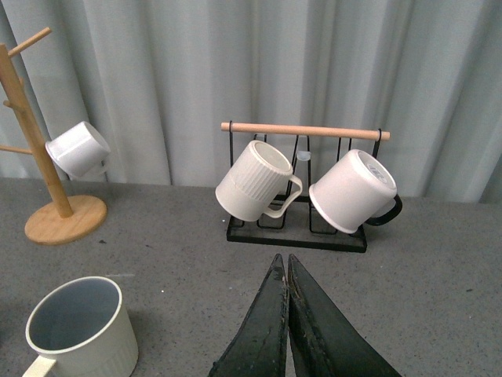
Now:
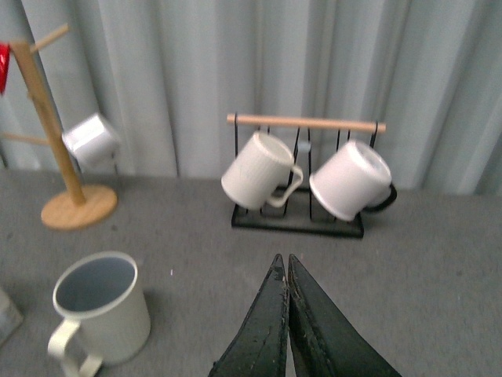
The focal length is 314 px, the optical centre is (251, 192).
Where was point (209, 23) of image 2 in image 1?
[201, 25]
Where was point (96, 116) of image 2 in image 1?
[82, 124]
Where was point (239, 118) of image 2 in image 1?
[234, 126]
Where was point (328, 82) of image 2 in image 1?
[327, 86]
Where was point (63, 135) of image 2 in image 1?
[47, 144]
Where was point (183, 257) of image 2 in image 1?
[175, 273]
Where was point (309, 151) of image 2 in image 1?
[308, 160]
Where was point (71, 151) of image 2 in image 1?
[56, 161]
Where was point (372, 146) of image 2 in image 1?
[375, 155]
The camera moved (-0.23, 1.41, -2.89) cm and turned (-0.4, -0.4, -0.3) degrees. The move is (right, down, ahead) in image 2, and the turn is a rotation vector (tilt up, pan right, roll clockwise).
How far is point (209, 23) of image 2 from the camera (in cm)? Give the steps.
Same point in image 1: (201, 25)
Lens distortion: small
Without the rotation = (201, 25) rotated by (0.4, 0.4, 0.3) degrees = (204, 22)
Parallax in x = 204 - 209 = -5 px, too small to triangulate
Depth by eye ≈ 51.0 cm
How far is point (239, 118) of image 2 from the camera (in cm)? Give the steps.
Same point in image 1: (234, 126)
Lens distortion: small
Without the rotation = (234, 126) rotated by (0.4, 0.4, 0.3) degrees = (237, 124)
Parallax in y = 124 - 118 = 6 px, too small to triangulate
Depth by eye ≈ 49.7 cm
